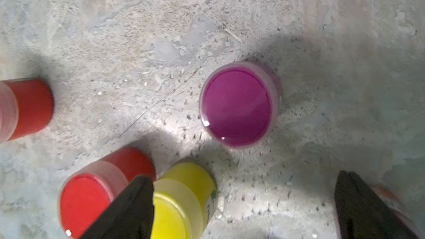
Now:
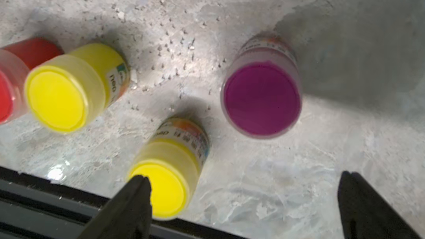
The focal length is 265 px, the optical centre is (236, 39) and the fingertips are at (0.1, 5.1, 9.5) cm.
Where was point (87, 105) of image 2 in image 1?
out of view
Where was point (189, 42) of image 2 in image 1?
[287, 177]
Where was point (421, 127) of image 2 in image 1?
out of view
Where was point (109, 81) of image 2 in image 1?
[206, 212]
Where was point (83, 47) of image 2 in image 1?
[180, 167]
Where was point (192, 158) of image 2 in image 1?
out of view
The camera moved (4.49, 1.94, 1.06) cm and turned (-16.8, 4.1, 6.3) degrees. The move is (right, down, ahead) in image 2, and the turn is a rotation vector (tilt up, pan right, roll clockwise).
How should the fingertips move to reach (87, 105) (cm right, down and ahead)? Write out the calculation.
Match in image 1: out of view, so can't triangulate
Estimated depth ≈ 11.9 cm
Right of the camera ≈ -6.7 cm
Down from the camera ≈ 2.8 cm
Offset = (right, down, depth) − fingertips = (-6.7, 2.8, 11.9) − (0.1, 5.1, 9.5) = (-6.8, -2.3, 2.4) cm
If I closed now, would that point be between the fingertips? no
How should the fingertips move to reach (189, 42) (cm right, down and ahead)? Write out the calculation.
Match in image 1: (287, 177)
Lens distortion: small
Corrected for the turn = (287, 177) rotated by (16.8, -4.1, -6.3) degrees = (273, 84)
Parallax in x = 273 − 189 = 84 px
Pixels from centre = 273 − 236 = 37 px
Depth = (focal length × move right − pixels from centre × move ahead) ÷ parallax = (265 × 4.49 − 37 × 1.06) ÷ 84 = (1189.85 − 39.22) ÷ 84 = 1150.63 ÷ 84 = 13.7 cm
Right of the camera = (x − centre x) × depth ÷ focal length = (189 − 236) × 13.7 ÷ 265 = -2.4 cm
Down from the camera = (y − centre y) × depth ÷ focal length = (42 − 39) × 13.7 ÷ 265 = 0.2 cm
Offset = (right, down, depth) − fingertips = (-2.4, 0.2, 13.7) − (0.1, 5.1, 9.5) = (-2.5, -4.9, 4.2) cm
If I closed now, would that point be between the fingertips? no
